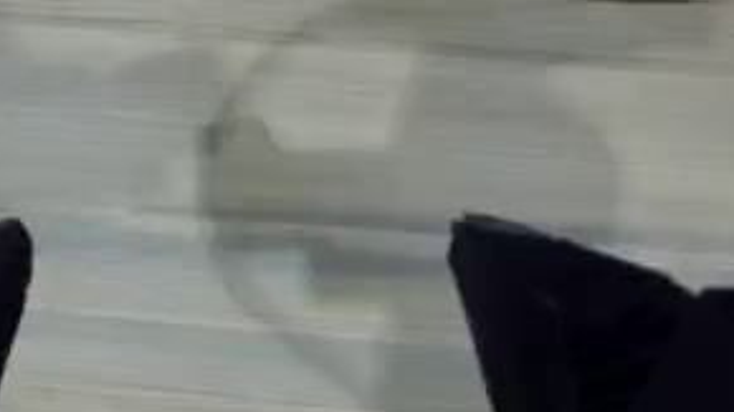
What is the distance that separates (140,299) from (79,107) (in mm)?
103

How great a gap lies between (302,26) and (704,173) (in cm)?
20.9

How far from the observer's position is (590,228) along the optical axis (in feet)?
1.575

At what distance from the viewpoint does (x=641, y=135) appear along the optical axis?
47.4 centimetres

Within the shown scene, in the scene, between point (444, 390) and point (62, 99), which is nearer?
point (62, 99)

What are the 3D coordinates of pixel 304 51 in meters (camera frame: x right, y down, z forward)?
(-0.031, -0.076, 0.451)

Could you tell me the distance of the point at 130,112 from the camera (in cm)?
44.8

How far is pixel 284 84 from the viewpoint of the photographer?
17.83 inches

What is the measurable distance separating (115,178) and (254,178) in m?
0.070

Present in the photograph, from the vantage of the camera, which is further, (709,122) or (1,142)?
(709,122)

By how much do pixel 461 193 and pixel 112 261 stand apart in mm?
179

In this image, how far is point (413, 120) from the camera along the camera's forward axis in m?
0.462

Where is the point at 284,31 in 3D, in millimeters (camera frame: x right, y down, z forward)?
(-41, -85, 448)

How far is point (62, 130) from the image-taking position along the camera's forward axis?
0.446 m

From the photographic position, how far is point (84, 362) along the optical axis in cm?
46.8

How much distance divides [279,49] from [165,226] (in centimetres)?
10.6

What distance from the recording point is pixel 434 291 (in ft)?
1.566

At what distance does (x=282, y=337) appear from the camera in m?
0.475

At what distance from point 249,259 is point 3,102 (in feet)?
0.481

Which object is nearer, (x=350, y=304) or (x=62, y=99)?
(x=62, y=99)

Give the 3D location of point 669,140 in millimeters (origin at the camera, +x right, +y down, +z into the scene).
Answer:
(145, -32, 475)
